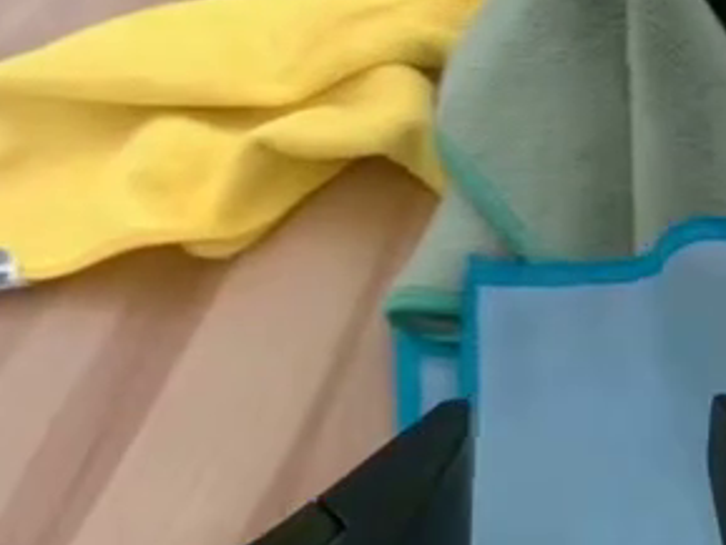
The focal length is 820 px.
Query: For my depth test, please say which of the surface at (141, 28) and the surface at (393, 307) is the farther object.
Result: The surface at (141, 28).
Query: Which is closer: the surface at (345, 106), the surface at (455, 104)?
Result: The surface at (455, 104).
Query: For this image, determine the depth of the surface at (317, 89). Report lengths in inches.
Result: Approximately 11.3 in.
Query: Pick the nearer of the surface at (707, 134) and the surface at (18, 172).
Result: The surface at (707, 134).
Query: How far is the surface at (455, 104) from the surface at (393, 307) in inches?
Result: Approximately 2.5 in.
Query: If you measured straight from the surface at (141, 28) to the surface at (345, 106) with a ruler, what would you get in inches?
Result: Approximately 3.3 in.
